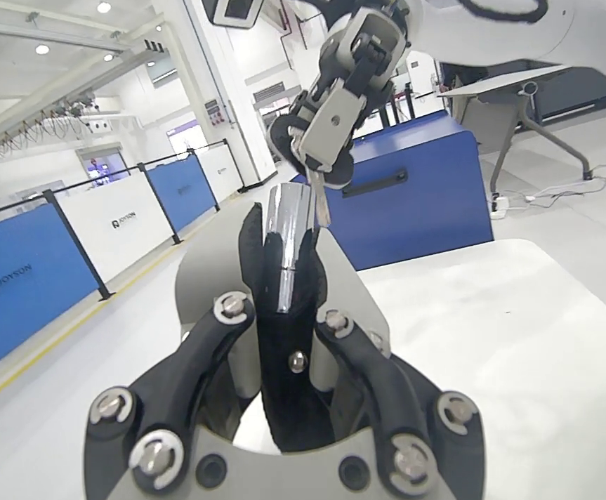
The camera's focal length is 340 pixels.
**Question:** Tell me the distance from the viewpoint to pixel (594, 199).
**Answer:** About 75 inches.

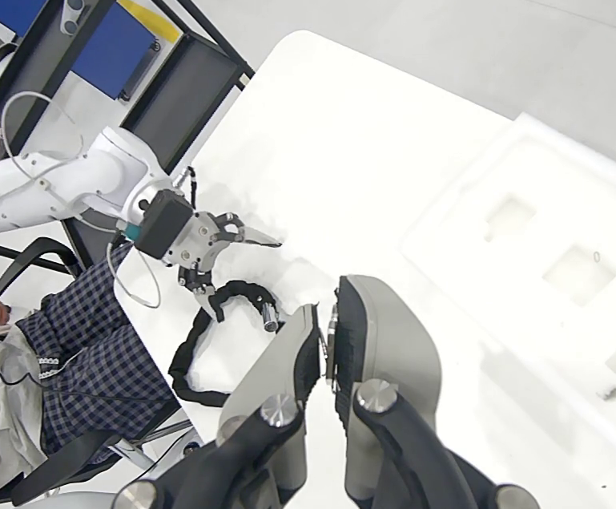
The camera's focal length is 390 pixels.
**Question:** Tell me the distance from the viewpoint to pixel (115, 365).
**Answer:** About 30 inches.

